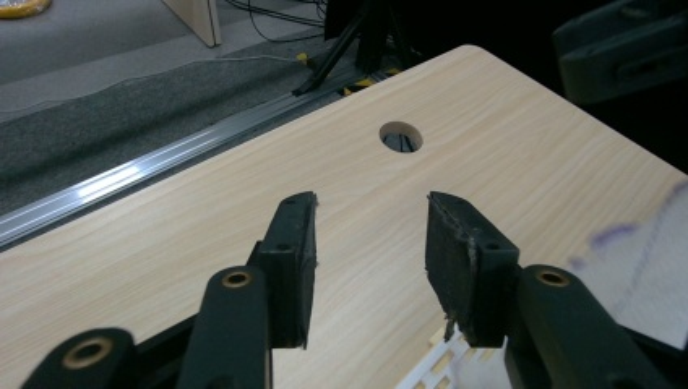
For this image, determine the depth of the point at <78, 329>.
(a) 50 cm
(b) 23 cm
(b)
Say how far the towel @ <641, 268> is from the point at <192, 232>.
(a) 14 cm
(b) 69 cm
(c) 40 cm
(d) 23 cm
(c)
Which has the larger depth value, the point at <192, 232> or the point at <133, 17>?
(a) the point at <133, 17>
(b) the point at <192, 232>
(a)
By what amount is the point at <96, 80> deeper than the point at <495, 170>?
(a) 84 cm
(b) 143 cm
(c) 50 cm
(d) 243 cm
(a)
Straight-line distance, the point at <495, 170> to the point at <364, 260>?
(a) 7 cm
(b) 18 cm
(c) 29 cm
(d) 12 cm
(b)
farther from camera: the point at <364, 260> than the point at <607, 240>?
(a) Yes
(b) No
(b)
